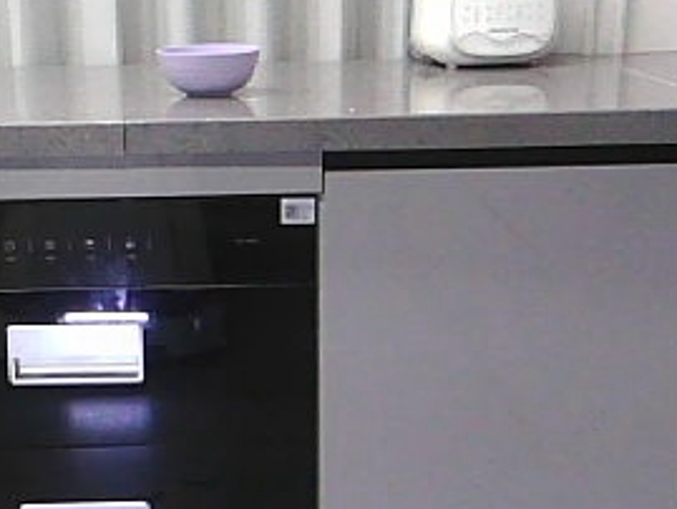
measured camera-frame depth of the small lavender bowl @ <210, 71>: 1.57 metres
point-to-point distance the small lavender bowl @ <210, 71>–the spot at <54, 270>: 0.32 metres
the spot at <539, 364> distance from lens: 1.54 metres
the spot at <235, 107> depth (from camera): 1.51 metres
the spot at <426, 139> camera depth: 1.44 metres
